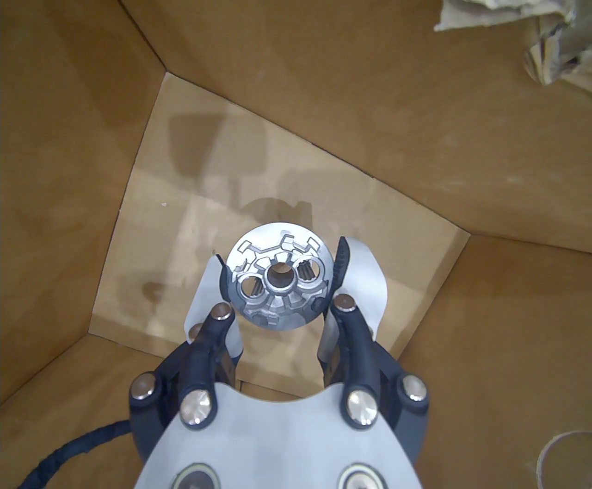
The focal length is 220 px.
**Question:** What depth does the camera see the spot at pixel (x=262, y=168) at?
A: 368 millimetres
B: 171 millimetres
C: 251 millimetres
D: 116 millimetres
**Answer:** B

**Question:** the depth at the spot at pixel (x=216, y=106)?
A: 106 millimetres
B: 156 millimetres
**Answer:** B

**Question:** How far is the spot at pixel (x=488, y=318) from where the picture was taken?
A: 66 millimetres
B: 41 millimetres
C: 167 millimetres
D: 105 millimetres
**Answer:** C

